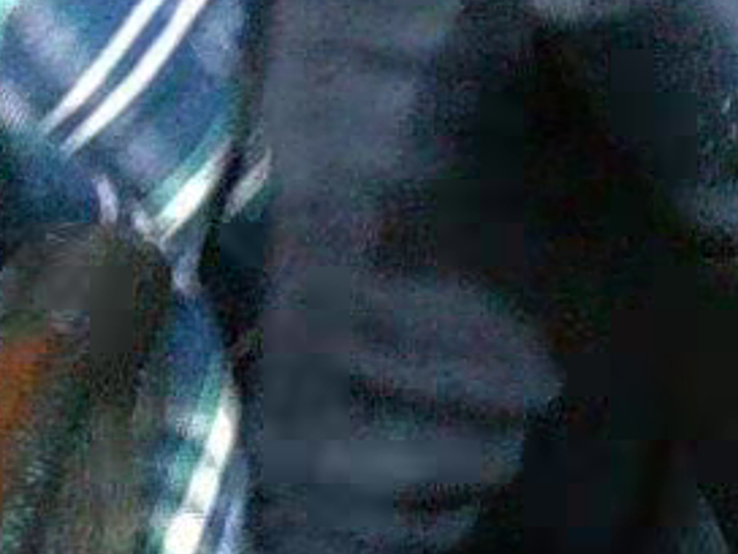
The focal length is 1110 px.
the surface at [74, 490] z-depth: 69 mm
depth of the surface at [519, 237]: 109 mm
the surface at [128, 438] distance from lens: 90 mm
viewer distance to the surface at [326, 463]: 112 mm
camera-to-surface at [706, 308] distance: 96 mm
the surface at [210, 210] camera range: 108 mm
distance camera to the surface at [468, 156]: 107 mm
